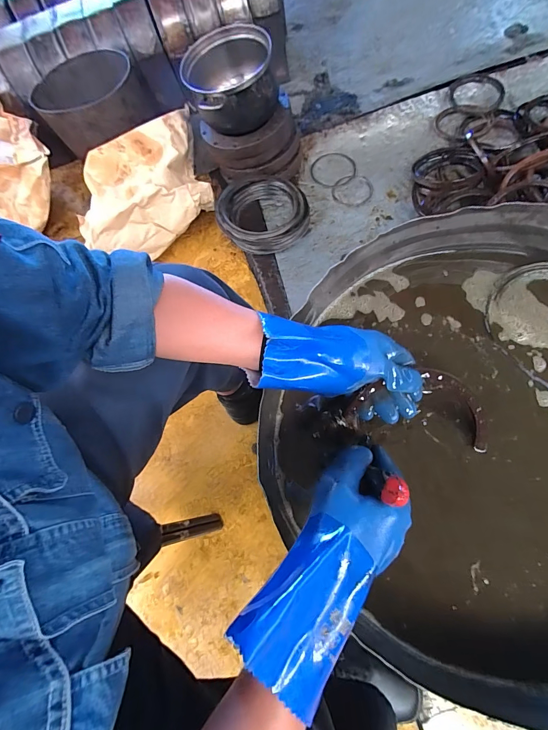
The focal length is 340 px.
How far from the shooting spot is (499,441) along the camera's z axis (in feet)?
1.350

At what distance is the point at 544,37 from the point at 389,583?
1688mm

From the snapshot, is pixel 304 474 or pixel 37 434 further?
pixel 304 474

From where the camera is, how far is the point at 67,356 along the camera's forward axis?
30.4 cm

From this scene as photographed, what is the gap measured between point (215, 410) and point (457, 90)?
45.49 inches

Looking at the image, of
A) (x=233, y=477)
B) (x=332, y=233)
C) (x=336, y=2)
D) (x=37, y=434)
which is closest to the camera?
(x=37, y=434)

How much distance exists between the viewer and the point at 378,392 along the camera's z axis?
1.348 ft

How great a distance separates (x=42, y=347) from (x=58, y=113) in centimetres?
96.0

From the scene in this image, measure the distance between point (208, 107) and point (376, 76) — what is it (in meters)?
0.713

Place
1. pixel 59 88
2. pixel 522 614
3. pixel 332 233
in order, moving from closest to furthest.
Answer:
pixel 522 614, pixel 332 233, pixel 59 88

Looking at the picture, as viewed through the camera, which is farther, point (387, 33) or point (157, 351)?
point (387, 33)

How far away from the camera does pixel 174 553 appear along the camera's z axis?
73.4cm

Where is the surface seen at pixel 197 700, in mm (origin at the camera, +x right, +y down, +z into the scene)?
(-69, 313, 321)

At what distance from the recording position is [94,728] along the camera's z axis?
0.180 metres

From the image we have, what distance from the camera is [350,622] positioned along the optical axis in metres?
0.257

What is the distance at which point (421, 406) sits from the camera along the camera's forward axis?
1.451 ft

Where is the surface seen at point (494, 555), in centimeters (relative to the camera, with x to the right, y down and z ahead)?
(25.6, 22.1, 37.2)

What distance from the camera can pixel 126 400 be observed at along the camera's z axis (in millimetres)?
410

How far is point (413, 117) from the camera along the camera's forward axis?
0.985 m

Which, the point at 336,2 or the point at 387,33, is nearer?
the point at 387,33

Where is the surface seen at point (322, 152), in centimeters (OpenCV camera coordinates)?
(14.5, -60.7, 99.0)

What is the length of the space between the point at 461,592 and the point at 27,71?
1.602m

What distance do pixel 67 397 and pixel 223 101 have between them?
2.379 feet
